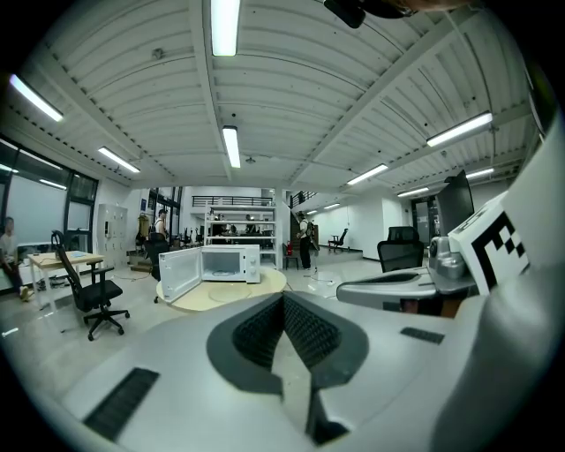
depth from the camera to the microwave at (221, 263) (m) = 1.1
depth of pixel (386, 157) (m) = 2.6
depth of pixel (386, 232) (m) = 4.1
